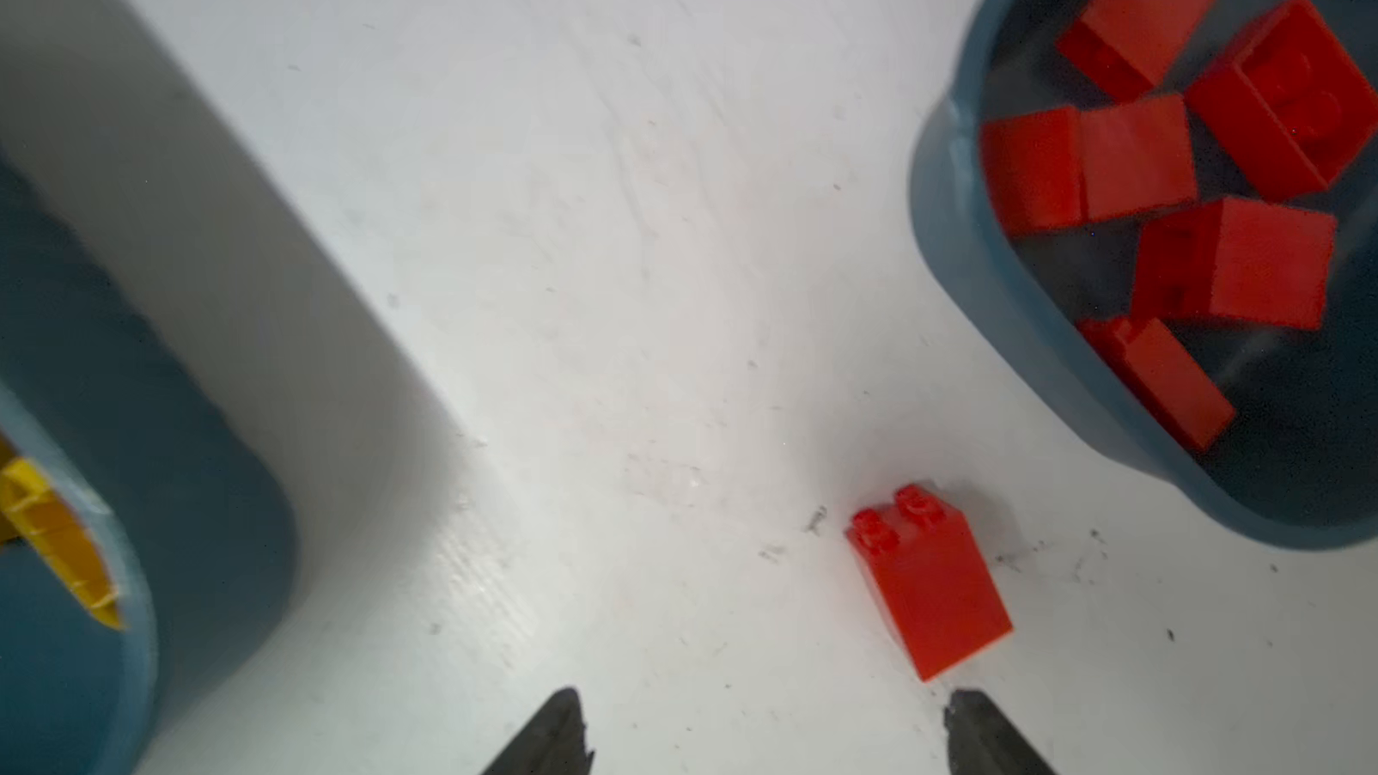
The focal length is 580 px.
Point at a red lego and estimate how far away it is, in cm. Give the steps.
Location: (914, 542)
Edge pixels: (879, 602), (979, 551)
Size in pixels = √((979 - 879)² + (602 - 551)²) = 112 px
Real size ≈ 3.2 cm
Distance from the camera = focal length × real size / size in pixels = 580 × 3.2 / 112 = 16.6 cm
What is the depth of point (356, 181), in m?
0.175
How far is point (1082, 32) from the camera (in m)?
0.180
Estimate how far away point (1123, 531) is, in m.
0.206
